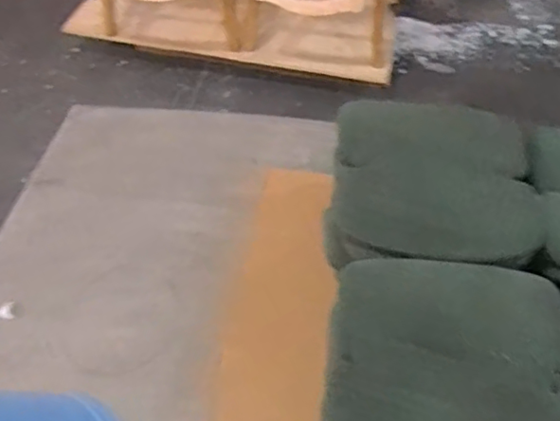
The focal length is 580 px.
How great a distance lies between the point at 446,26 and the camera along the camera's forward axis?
236.0 cm

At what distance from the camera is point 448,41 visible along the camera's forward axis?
2.315 m

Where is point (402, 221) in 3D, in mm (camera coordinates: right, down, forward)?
(265, 23, 1234)

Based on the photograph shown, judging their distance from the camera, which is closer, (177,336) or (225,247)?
(177,336)

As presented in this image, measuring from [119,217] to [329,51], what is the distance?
924 millimetres

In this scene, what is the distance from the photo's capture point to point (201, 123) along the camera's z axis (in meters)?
2.073

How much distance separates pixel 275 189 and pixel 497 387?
97.7cm

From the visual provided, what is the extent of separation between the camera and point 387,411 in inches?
39.63

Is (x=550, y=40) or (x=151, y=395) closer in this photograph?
(x=151, y=395)

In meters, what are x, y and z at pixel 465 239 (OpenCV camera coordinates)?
(0.396, 0.061, 1.208)

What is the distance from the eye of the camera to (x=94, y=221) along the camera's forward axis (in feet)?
5.879

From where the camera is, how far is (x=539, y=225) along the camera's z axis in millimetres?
1193

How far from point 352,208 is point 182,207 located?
69.5 cm

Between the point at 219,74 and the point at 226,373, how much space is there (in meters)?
1.197

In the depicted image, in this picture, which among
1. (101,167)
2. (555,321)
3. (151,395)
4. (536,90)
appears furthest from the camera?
(536,90)

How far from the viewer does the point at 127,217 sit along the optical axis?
5.924 ft

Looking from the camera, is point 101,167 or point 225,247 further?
point 101,167

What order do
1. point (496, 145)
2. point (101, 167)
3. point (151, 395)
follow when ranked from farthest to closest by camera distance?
point (101, 167) > point (151, 395) > point (496, 145)

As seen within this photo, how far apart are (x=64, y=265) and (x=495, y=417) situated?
4.003ft

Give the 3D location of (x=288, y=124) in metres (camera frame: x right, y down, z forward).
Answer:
(0.033, -0.309, 2.067)

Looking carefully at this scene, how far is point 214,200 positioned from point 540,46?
57.71 inches

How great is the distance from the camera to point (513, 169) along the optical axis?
1.319m

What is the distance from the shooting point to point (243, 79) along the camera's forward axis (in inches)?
86.23
